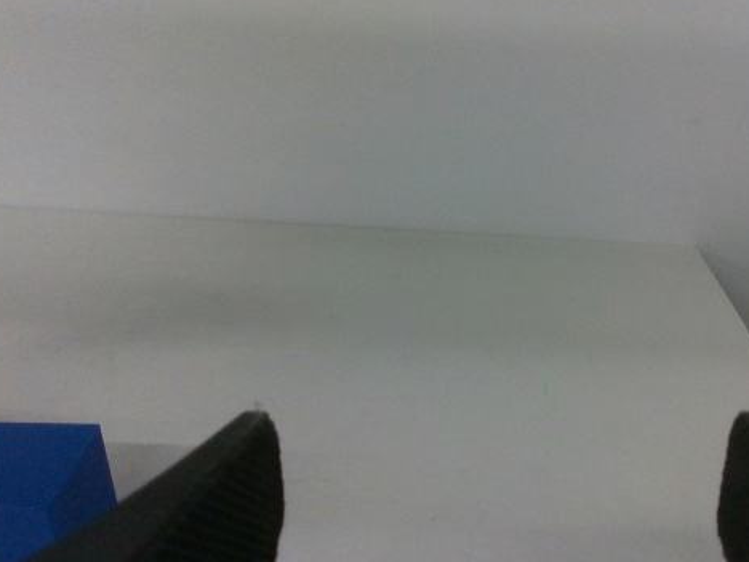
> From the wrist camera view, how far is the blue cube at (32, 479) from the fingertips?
approximately 0.238 meters
